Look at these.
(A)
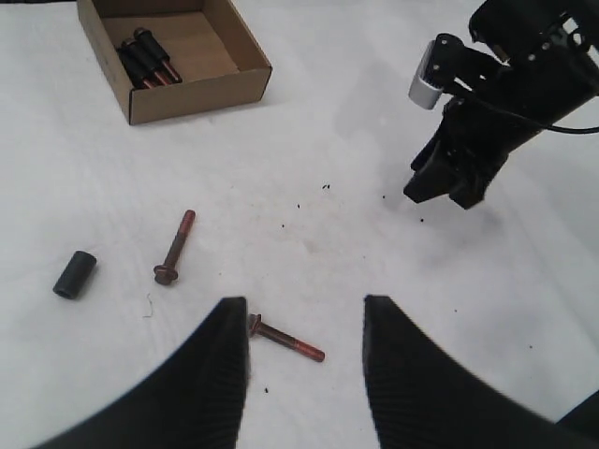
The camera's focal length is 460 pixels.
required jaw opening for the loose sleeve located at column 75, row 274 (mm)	18
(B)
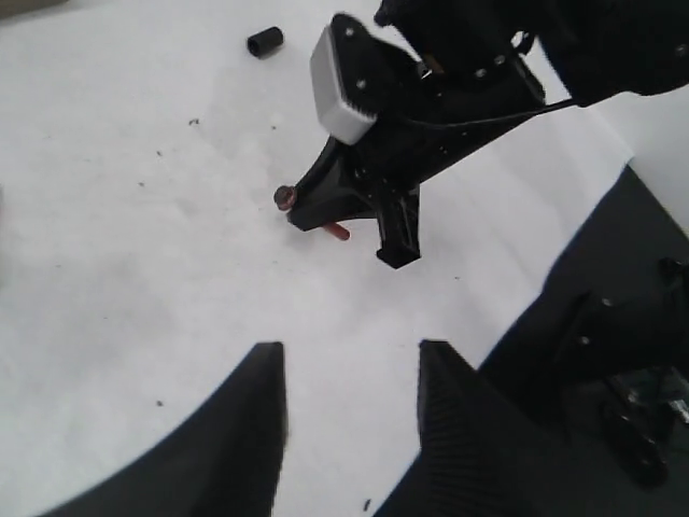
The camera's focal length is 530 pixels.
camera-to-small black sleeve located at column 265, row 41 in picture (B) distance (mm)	485
